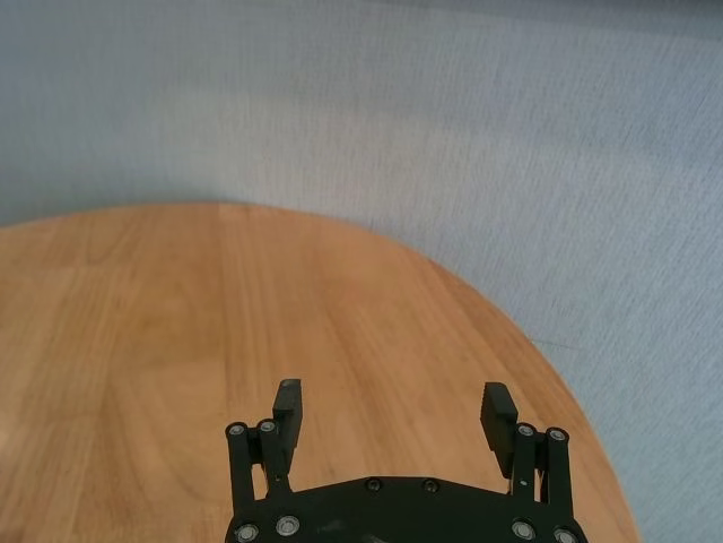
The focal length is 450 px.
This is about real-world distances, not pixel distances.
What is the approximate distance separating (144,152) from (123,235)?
120 millimetres

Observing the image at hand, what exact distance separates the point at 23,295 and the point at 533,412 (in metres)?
0.397

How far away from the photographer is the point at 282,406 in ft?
0.497

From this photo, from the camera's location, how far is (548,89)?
37.6cm

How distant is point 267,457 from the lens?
5.09 inches

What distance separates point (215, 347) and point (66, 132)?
1.202 feet

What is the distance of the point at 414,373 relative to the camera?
316 mm

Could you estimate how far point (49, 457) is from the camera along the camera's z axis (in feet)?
0.808

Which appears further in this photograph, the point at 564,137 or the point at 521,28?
the point at 564,137

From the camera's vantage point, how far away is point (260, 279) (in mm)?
392

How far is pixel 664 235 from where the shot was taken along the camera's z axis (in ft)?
1.382

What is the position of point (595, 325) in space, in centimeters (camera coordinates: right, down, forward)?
(26.1, 5.7, 49.3)

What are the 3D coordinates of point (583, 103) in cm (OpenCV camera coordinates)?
(18.9, -14.5, 37.6)

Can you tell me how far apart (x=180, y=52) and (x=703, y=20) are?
17.34 inches

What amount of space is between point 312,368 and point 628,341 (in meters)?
0.379

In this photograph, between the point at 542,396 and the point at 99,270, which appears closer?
the point at 542,396

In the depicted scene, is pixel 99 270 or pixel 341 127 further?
pixel 341 127

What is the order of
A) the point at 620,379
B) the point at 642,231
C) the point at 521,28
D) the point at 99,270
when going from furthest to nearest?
1. the point at 620,379
2. the point at 642,231
3. the point at 99,270
4. the point at 521,28

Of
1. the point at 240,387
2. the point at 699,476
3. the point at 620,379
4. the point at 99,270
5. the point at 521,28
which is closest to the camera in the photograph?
the point at 240,387

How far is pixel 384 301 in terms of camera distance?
0.380 m

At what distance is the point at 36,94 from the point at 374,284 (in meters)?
0.432

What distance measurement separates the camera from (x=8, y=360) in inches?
11.79

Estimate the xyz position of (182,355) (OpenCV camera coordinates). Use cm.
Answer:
(-12.7, 5.8, 31.5)
